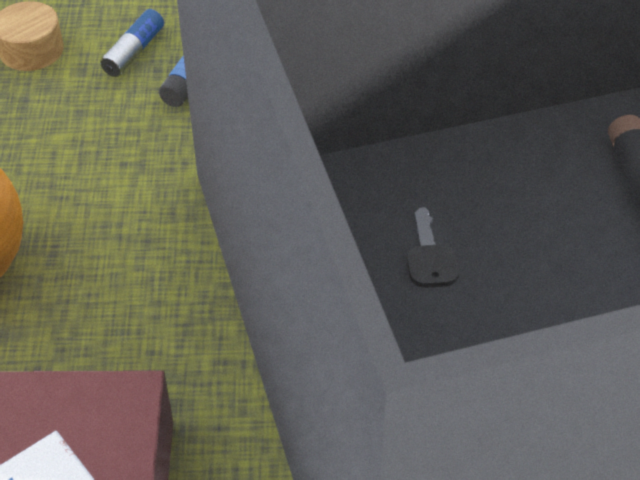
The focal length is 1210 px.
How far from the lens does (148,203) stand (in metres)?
0.64

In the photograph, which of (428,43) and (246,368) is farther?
(428,43)

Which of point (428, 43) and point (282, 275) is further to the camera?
point (428, 43)

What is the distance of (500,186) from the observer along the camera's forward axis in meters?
0.65

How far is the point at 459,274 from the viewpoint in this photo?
0.61 meters

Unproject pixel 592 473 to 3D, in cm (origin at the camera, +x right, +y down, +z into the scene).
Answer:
(8.4, 7.2, 37.2)

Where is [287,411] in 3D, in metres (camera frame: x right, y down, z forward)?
(-0.014, 0.071, 0.502)

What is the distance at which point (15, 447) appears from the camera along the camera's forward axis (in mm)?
497

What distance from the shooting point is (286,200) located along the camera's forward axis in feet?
1.27

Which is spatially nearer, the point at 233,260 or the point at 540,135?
the point at 233,260

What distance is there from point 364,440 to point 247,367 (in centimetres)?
23.4

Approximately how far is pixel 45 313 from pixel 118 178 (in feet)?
0.31

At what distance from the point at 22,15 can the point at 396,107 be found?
0.23 meters

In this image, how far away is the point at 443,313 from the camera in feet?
1.94

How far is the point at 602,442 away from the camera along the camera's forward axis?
35.8cm

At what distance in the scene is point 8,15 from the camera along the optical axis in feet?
2.34

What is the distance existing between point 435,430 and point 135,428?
211 millimetres
